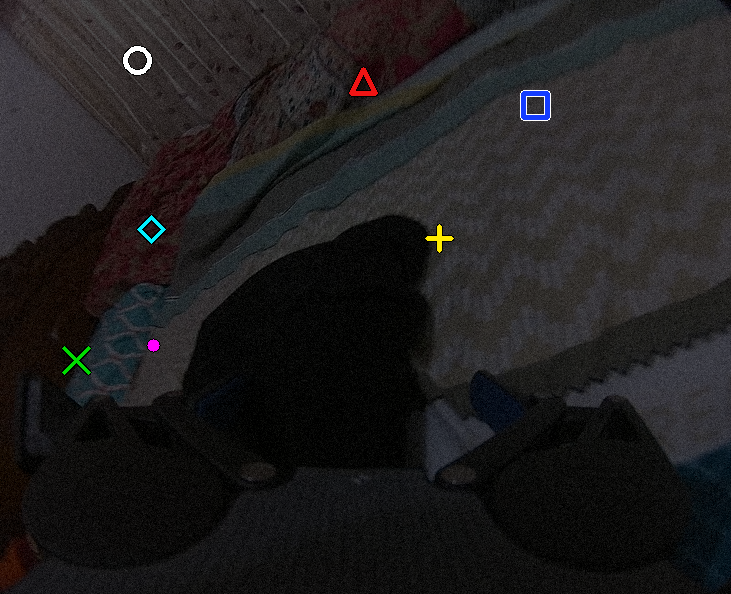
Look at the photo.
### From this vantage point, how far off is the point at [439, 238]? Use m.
0.234 m

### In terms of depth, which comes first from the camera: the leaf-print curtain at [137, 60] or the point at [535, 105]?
The point at [535, 105]

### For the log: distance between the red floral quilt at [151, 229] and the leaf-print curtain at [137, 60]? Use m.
0.893 m

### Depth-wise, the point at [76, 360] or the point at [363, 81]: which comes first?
The point at [363, 81]

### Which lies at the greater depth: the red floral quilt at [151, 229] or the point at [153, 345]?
The red floral quilt at [151, 229]

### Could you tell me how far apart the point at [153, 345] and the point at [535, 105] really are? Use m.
0.839 m

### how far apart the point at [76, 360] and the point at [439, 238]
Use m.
1.130 m

